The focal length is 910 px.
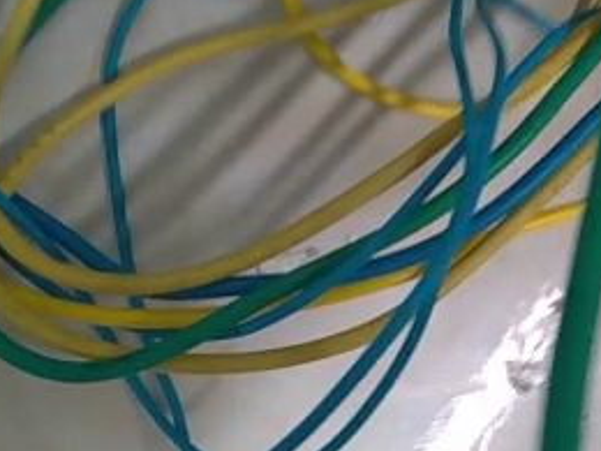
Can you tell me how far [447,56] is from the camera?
0.174 meters

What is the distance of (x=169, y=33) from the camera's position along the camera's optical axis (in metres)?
0.160

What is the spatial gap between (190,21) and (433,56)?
46 mm

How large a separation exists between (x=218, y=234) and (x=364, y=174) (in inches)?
1.15

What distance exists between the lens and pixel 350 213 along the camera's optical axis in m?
0.154

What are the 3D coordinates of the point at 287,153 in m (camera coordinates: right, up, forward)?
(-0.002, 0.013, 0.164)

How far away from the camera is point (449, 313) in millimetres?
172

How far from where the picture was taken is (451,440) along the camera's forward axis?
0.170 m

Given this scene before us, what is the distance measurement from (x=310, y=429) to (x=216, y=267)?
0.032 meters

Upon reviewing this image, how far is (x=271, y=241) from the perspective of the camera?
0.154 metres

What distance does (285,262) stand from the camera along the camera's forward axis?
0.163 m

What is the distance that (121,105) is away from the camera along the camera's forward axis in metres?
0.157

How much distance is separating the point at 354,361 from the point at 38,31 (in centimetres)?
7.5

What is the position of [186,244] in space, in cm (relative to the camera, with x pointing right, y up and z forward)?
(-1.9, -0.3, 15.9)

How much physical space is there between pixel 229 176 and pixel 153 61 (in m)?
0.023

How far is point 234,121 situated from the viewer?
162 mm

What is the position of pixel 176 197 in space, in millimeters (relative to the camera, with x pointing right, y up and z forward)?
(-21, 5, 159)
